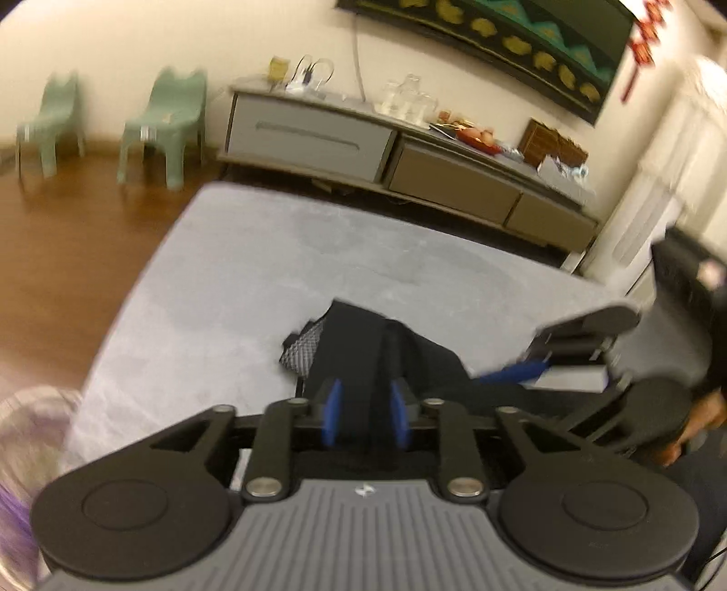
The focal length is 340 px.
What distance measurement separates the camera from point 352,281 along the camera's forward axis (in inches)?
11.69

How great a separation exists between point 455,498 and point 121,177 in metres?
1.572

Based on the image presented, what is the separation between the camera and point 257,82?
107.9 centimetres

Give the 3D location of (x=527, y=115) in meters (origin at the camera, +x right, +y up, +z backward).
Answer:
(0.827, 0.974, -1.384)

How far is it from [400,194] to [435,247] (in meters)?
0.958

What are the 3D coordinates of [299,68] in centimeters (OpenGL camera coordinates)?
(-28.8, 100.1, -114.7)

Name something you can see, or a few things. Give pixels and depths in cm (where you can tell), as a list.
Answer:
- long low sideboard (364, 146): 115.7 cm
- clear round container (32, 437)

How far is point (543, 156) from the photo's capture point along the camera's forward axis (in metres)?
1.496

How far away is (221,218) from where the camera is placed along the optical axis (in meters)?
0.313

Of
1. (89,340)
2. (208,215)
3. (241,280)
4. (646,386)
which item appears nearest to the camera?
(646,386)

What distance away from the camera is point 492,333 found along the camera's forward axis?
303 millimetres

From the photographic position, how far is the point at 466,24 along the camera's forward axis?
1.002 m

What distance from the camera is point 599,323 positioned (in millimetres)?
227

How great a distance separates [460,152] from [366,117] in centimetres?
39.2

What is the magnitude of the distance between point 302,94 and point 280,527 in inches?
51.52

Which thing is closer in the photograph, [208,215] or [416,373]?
[416,373]

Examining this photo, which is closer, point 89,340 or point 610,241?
point 89,340

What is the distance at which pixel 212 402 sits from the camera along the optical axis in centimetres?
17.5
